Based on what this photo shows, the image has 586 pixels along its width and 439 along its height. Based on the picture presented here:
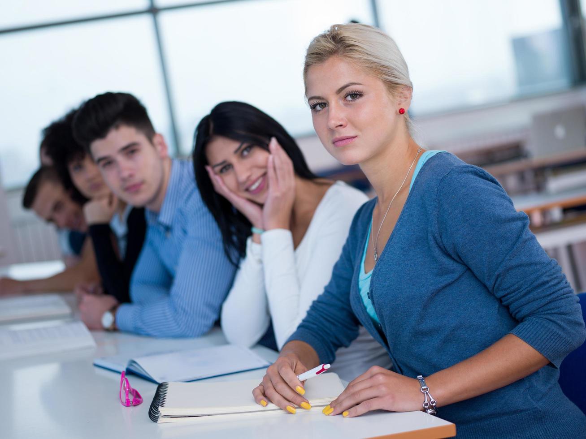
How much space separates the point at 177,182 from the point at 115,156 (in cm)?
23

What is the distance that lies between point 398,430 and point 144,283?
5.32ft

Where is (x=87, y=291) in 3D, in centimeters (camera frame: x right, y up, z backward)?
(-88, -31, -272)

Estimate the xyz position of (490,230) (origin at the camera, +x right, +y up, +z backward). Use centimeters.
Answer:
(33, -2, -106)

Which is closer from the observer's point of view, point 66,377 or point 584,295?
point 584,295

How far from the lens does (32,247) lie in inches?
248

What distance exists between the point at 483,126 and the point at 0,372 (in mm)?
6191

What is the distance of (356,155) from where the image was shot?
4.20 ft

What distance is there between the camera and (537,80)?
7129 mm

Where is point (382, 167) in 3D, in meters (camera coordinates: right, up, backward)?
(0.19, 0.11, -1.33)

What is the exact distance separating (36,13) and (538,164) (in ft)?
15.8

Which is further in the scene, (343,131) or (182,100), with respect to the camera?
(182,100)

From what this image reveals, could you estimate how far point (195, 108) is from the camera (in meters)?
6.56

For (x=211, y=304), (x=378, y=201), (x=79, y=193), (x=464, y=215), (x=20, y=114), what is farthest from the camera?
(x=20, y=114)

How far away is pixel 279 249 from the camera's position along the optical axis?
68.4 inches

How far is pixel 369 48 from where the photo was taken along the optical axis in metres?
1.27

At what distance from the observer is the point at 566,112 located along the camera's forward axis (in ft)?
14.9

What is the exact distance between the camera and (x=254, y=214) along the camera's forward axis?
1869 millimetres

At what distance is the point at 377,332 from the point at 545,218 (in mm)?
2299

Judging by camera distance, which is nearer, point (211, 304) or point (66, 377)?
point (66, 377)

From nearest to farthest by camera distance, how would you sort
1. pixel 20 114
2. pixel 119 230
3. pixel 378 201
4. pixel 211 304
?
pixel 378 201, pixel 211 304, pixel 119 230, pixel 20 114

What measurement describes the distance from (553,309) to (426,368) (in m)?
0.28

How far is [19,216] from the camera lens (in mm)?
6316
